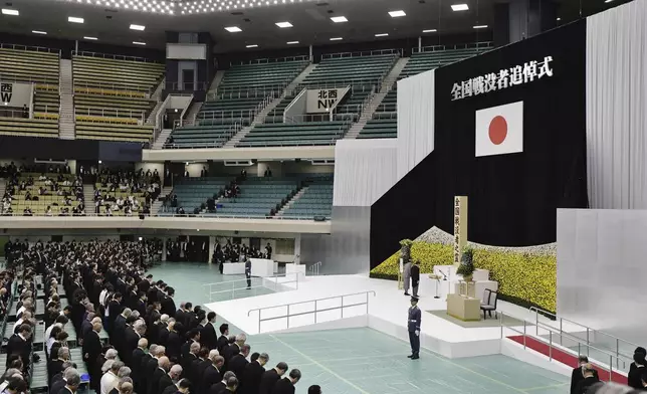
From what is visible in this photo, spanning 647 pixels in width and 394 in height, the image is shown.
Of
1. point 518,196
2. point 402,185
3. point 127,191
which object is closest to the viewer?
point 518,196

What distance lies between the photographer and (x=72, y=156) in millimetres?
33688

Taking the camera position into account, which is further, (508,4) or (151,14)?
(151,14)

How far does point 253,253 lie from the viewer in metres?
32.7

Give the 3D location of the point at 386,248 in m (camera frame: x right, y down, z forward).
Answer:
(2.66, 2.19, 25.53)

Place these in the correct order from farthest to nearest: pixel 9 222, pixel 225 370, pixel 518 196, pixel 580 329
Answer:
pixel 9 222 > pixel 518 196 > pixel 580 329 > pixel 225 370

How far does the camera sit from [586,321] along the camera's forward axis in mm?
14570

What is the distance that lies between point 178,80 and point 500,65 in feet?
85.9

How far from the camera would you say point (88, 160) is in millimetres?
36188

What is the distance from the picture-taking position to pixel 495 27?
30.0 metres

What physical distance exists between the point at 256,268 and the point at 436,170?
9.39 metres

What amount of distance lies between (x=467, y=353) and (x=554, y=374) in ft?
6.82

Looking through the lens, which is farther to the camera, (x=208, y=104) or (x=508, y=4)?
(x=208, y=104)

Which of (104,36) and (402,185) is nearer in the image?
(402,185)

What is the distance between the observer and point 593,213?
1459 cm

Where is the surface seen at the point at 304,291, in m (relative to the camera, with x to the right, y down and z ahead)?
(-0.67, 3.43, 21.78)

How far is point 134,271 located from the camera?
19656mm

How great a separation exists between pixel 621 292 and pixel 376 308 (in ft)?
23.5

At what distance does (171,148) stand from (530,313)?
77.6 feet

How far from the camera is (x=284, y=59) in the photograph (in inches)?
1747

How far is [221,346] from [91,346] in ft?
7.34

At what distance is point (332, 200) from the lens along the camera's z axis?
3128 cm

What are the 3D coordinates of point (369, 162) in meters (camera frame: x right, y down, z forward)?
(2.02, -1.53, 26.66)
